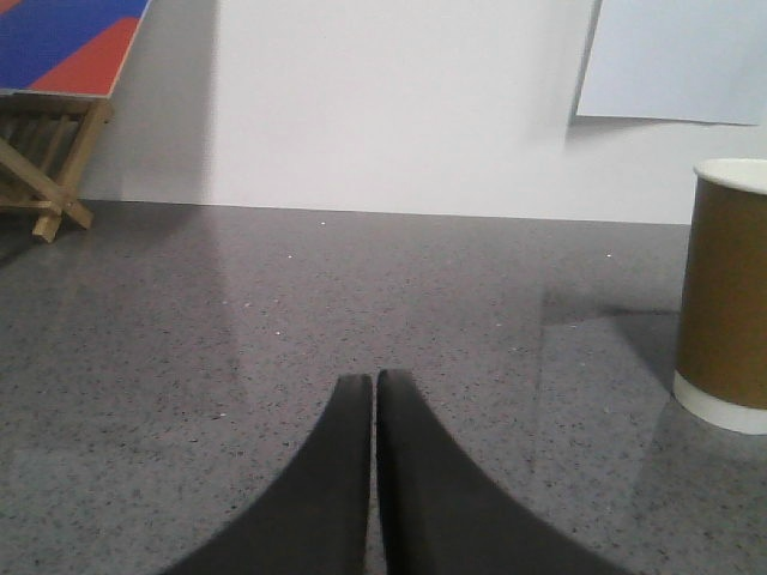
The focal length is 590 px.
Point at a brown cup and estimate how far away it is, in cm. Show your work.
Pixel: (720, 383)
Edge pixels: (720, 159), (720, 425)
Size in the image = 425 - 159 = 266 px
Actual size ≈ 13.9 cm
Depth = focal length × actual size / size in the image = 590 × 13.9 / 266 = 30.8 cm
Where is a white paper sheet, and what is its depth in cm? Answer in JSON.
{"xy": [669, 59], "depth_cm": 59.2}
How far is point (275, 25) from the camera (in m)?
0.608
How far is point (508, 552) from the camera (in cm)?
6.2
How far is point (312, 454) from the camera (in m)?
0.085
